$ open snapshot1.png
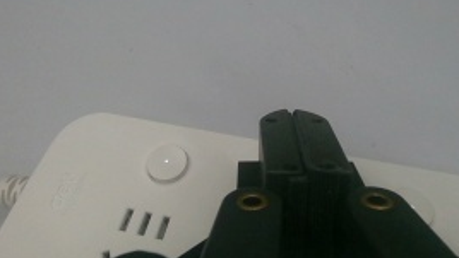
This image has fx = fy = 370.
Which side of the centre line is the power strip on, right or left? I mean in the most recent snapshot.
left
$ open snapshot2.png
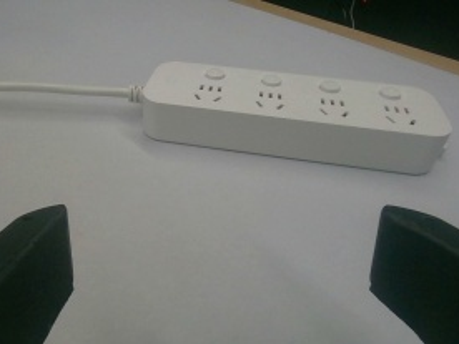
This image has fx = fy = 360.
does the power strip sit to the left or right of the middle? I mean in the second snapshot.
right
